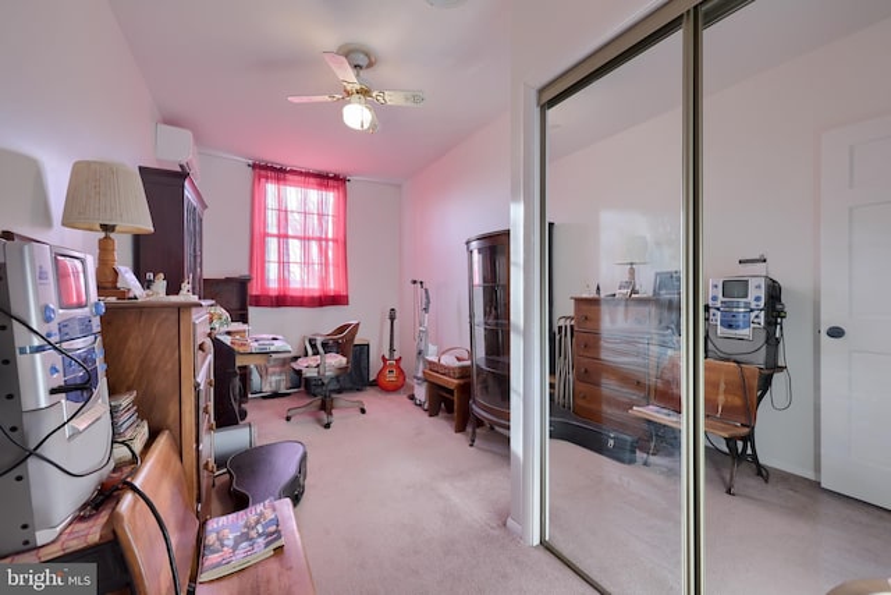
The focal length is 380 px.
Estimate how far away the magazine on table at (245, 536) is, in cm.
125.9
